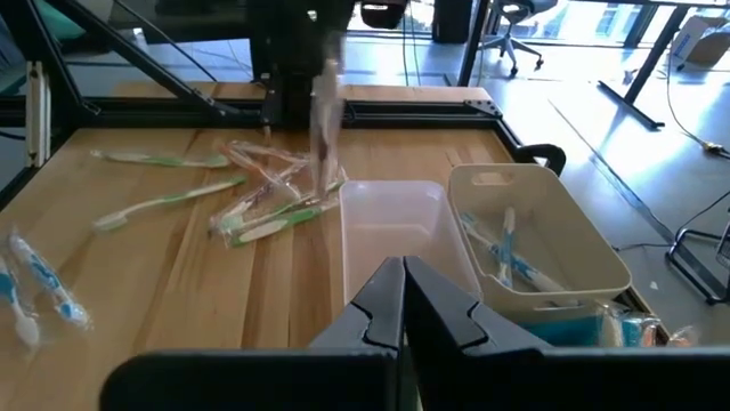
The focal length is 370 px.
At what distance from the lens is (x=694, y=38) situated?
3316 millimetres

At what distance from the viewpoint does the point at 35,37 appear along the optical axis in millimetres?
501

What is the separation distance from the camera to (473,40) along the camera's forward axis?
2540 millimetres

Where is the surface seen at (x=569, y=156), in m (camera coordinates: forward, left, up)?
(2.225, -1.197, 0.291)

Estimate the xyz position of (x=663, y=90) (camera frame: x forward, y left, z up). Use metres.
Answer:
(3.050, -2.434, 0.956)

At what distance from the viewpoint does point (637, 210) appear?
6.176 ft

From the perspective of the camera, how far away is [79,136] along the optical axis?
578 millimetres

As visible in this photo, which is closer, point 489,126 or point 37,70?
point 37,70

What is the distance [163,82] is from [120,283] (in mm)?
337

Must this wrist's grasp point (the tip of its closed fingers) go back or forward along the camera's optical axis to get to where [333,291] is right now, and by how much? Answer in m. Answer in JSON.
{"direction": "forward", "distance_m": 0.294}

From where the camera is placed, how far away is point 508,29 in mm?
3163

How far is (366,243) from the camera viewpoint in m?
0.459

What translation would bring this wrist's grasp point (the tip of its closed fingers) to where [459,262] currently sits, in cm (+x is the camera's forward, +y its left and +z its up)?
(27.5, -8.0, -4.1)

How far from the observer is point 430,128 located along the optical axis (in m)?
0.682

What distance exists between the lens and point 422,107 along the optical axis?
2.325 feet

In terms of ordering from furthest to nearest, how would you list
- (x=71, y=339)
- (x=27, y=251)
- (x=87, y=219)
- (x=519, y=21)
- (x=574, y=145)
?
(x=519, y=21) → (x=574, y=145) → (x=87, y=219) → (x=27, y=251) → (x=71, y=339)

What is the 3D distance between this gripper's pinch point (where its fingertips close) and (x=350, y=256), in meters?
0.338

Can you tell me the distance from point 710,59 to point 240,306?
4.678 metres

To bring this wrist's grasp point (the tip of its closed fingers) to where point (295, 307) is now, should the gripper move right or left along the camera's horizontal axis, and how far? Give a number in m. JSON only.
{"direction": "left", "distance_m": 0.091}

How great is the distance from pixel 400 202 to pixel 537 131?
227.5 centimetres

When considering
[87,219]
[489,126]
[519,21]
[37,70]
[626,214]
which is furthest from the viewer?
[519,21]

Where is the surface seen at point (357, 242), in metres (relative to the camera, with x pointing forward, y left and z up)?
(0.459, 0.019, -0.047)

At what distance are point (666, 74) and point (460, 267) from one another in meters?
3.979

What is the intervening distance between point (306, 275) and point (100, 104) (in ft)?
1.656

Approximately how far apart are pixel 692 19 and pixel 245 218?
4.573m

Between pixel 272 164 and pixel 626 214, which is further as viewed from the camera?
pixel 626 214

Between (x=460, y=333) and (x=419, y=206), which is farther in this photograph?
(x=419, y=206)
